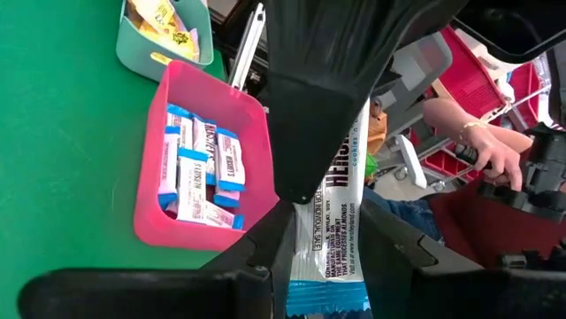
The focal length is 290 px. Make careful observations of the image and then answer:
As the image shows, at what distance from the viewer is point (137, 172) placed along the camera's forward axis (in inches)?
10.98

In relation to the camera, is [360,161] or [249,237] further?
[360,161]

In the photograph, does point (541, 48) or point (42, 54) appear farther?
point (42, 54)

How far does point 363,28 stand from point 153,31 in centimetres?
35.4

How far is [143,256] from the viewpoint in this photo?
0.798ft

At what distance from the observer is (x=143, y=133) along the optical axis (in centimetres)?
30.7

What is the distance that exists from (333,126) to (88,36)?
365 millimetres

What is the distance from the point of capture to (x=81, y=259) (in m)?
0.212

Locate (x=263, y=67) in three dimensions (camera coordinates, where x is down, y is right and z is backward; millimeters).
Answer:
(-181, -41, -548)

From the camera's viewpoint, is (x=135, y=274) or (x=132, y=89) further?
(x=132, y=89)

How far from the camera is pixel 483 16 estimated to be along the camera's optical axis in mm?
122

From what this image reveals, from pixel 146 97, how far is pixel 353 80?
32.2 centimetres

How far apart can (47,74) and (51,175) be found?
10.8cm

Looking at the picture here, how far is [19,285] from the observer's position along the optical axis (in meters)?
0.183

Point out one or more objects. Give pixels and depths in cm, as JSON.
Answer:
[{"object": "pink tray", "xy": [199, 159], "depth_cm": 31.0}]

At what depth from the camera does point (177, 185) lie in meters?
0.281

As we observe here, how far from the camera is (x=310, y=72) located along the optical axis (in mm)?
74

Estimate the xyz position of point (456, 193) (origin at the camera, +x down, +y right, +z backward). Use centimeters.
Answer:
(8.0, 44.4, -73.7)
